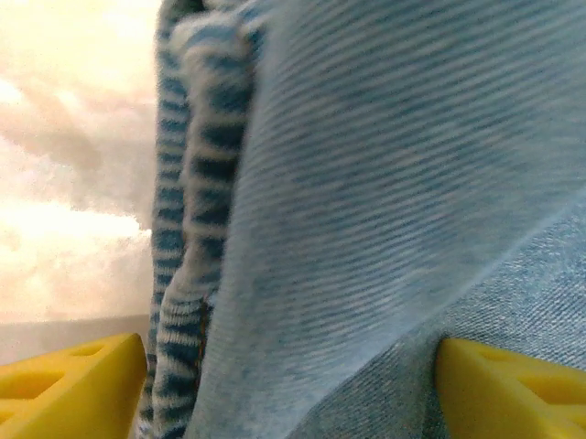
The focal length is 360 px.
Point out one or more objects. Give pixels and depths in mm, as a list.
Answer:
- trousers (366, 183): 53 mm

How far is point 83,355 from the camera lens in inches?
3.08

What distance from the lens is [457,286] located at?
0.063 metres

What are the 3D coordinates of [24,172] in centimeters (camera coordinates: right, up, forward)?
(-7.0, 1.3, 9.5)

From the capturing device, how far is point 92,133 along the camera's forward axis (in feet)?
0.324

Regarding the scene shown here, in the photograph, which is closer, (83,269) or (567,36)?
(567,36)

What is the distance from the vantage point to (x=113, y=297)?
3.97 inches

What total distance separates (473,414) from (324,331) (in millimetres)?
43

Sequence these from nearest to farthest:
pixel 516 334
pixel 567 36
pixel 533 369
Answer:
pixel 567 36, pixel 533 369, pixel 516 334

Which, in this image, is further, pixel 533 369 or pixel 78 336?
pixel 78 336

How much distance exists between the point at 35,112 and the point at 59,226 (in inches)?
1.22

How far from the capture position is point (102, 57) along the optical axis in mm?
99

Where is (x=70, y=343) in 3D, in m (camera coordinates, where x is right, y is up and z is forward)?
(-0.060, -0.033, 0.099)

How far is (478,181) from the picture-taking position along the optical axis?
2.12 inches

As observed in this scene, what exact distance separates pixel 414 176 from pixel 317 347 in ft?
0.108

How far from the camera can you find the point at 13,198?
94 mm

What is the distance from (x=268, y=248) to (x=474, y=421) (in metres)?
0.060

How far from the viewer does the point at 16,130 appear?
0.309ft
